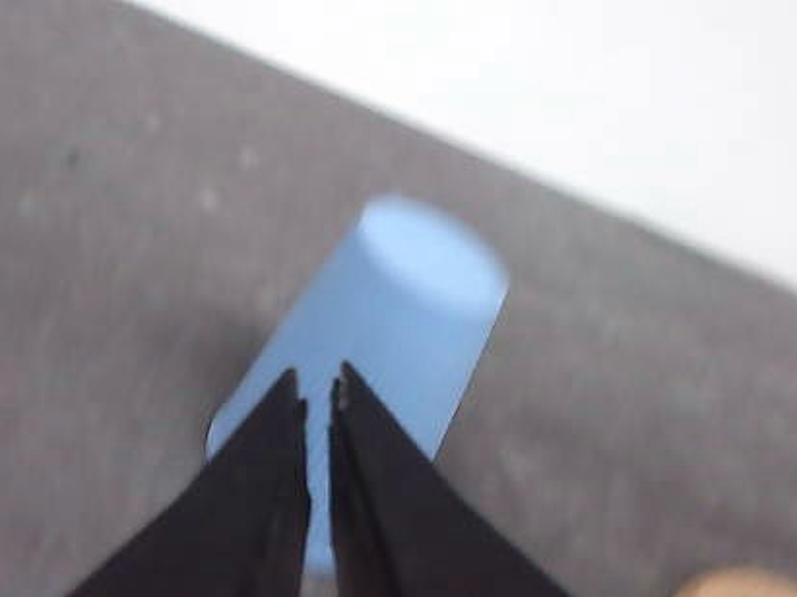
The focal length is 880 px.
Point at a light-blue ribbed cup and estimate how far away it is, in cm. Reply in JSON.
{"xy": [402, 303], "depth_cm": 28.0}
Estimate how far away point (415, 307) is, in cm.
27.8
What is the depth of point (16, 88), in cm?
51.9
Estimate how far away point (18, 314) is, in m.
0.356
